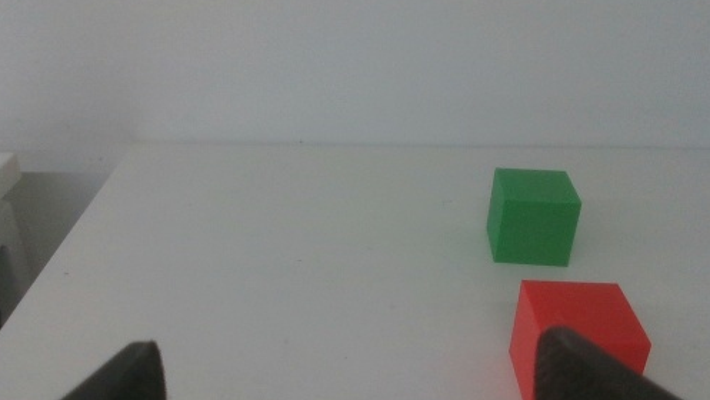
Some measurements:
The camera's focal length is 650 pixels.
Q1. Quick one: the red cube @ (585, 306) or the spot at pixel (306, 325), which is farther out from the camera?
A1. The spot at pixel (306, 325) sits farther back.

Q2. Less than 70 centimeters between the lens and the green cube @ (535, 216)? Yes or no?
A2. Yes

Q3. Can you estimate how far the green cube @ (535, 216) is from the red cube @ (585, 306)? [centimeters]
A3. I'd say 12.8 centimeters.

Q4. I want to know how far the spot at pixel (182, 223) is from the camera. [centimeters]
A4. That's 51.1 centimeters.

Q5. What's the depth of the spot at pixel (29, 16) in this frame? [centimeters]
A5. Roughly 58.3 centimeters from the viewpoint.

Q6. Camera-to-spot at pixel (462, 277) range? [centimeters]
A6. The spot at pixel (462, 277) sits about 45.1 centimeters away.

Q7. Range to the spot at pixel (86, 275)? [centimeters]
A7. Estimated at 44.5 centimeters.

